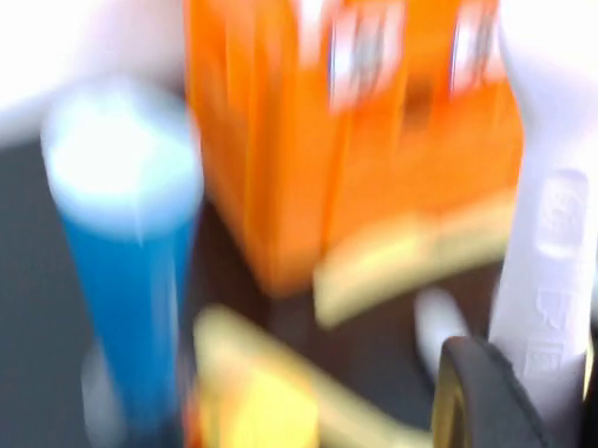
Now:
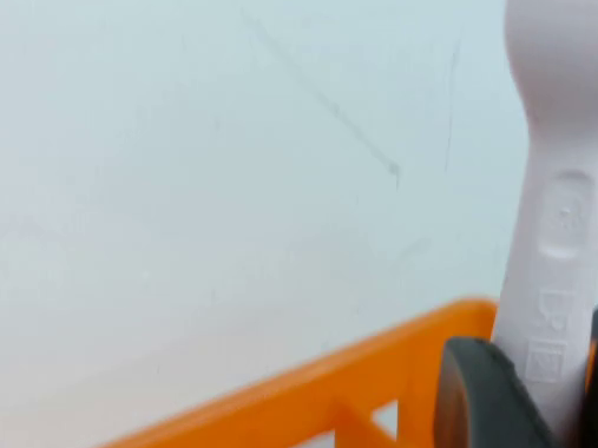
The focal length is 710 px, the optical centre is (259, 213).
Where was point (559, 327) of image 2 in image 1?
moved
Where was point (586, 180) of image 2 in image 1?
moved
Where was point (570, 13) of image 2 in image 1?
out of view
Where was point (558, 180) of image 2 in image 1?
moved
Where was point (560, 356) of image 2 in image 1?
moved
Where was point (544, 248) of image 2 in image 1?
moved
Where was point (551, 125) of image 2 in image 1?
moved
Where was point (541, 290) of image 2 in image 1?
moved
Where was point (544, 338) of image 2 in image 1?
moved
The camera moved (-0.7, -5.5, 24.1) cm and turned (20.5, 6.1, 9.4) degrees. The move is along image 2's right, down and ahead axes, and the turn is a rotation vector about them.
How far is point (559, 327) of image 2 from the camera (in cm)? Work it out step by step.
Match in image 1: it moved, so can't triangulate
Estimated depth ≈ 11.0 cm
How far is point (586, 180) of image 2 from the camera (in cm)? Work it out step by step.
Match in image 1: it moved, so can't triangulate
Estimated depth ≈ 10.6 cm
